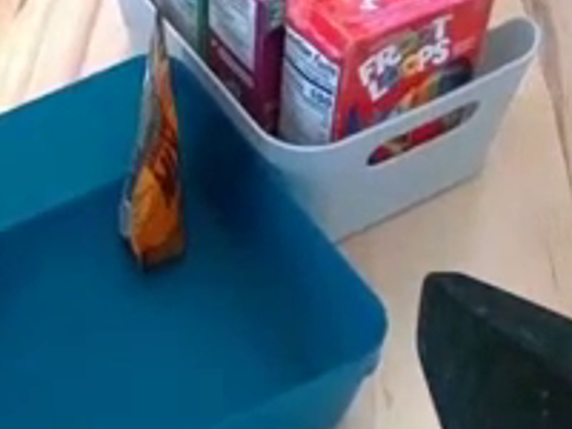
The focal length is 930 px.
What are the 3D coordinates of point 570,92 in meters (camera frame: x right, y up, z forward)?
(0.144, 0.065, 0.520)

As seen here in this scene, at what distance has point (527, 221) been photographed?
467 millimetres

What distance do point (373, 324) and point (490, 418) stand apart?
263 mm

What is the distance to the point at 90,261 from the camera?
444 millimetres

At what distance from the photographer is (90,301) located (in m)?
0.430

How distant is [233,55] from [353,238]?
0.106 meters

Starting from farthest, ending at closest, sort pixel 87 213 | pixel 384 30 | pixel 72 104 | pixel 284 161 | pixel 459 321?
pixel 87 213
pixel 72 104
pixel 284 161
pixel 384 30
pixel 459 321

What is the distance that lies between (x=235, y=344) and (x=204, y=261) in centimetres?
4.7

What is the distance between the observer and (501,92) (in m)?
0.432

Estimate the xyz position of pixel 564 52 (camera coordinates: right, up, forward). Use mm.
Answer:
(147, 89, 539)

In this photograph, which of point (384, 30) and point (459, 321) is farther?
point (384, 30)

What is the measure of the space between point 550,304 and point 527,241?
0.112ft

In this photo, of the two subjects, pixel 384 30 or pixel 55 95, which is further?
pixel 55 95

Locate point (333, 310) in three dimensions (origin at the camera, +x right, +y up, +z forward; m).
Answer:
(0.017, -0.038, 0.390)

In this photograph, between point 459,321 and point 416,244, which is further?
point 416,244

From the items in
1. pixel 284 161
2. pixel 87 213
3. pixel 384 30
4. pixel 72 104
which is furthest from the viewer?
pixel 87 213

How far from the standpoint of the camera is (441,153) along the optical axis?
44.0cm

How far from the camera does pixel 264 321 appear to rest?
42.6 cm

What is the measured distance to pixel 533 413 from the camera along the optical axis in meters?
0.091

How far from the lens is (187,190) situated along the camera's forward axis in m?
0.471

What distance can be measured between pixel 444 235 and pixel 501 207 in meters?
0.033

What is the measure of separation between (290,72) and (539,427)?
31.3 centimetres

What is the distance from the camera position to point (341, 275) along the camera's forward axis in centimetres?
37.4
